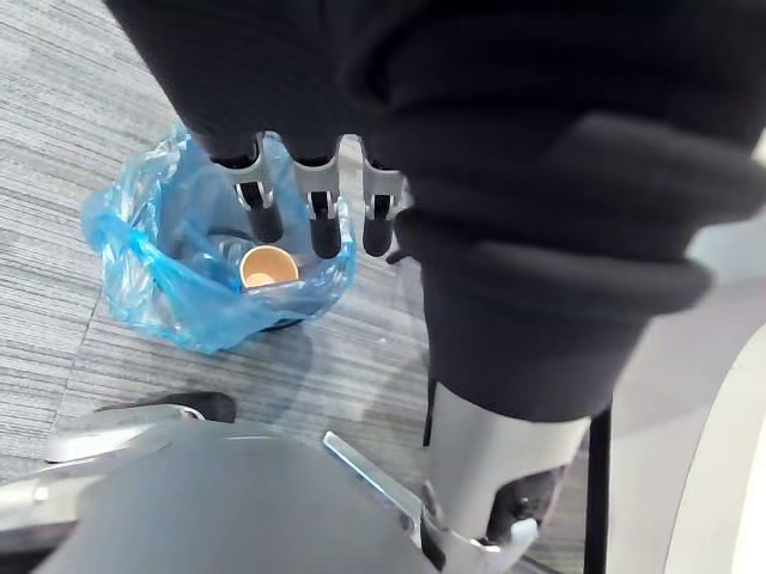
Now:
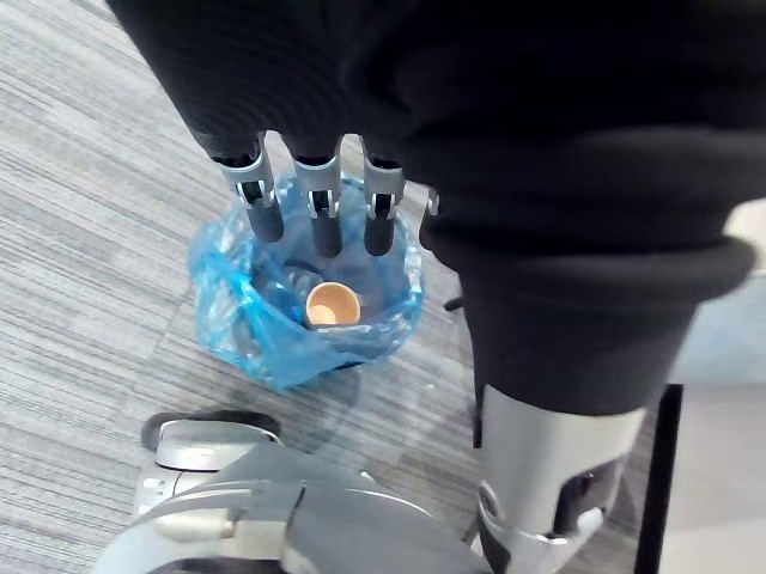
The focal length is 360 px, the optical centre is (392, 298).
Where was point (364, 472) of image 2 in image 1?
[329, 432]
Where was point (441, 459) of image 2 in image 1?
[402, 407]
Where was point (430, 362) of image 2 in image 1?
[380, 318]
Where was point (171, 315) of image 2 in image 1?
[93, 302]
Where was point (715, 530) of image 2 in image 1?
[650, 430]
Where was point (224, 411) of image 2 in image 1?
[172, 396]
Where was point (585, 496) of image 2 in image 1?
on the gripper
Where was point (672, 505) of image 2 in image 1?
[612, 415]
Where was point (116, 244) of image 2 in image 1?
[15, 234]
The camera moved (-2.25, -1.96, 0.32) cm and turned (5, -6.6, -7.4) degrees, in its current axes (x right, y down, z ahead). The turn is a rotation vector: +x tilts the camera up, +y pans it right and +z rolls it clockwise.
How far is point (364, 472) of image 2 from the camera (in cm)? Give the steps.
Same point in image 1: (329, 432)
Lens distortion: small
Corrected for the turn = (329, 432) rotated by (-5, 6.6, 7.4) degrees = (350, 460)
Parallax in x = 350 − 364 = -14 px
Pixels from centre = 350 − 392 = -42 px
Depth = (focal length × move right − pixels from centre × move ahead) ÷ parallax = (360 × (-2.25) − (-42) × 0.32) ÷ (-14) = (-810 − (-13.44)) ÷ (-14) = -796.56 ÷ (-14) = 56.9 cm
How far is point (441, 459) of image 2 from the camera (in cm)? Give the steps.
Same point in image 1: (402, 407)
Lens distortion: small
Corrected for the turn = (402, 407) rotated by (-5, 6.6, 7.4) degrees = (428, 446)
Parallax in x = 428 − 441 = -13 px
Pixels from centre = 428 − 392 = 36 px
Depth = (focal length × move right − pixels from centre × move ahead) ÷ parallax = (360 × (-2.25) − 36 × 0.32) ÷ (-13) = (-810 − 11.52) ÷ (-13) = -821.52 ÷ (-13) = 63.2 cm
